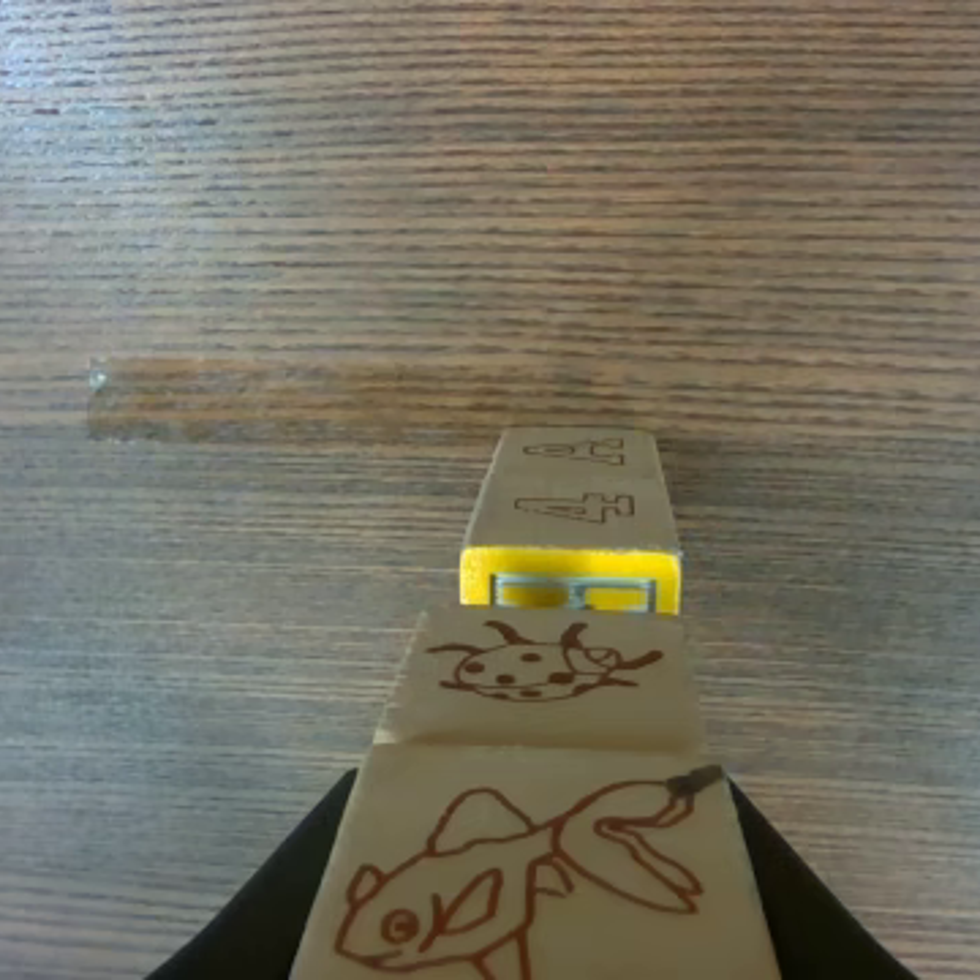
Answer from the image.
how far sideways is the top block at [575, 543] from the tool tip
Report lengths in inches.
My estimate is 0.2 inches to the right.
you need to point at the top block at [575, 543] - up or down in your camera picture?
It's up.
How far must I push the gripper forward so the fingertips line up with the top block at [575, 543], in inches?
1.3 inches more.
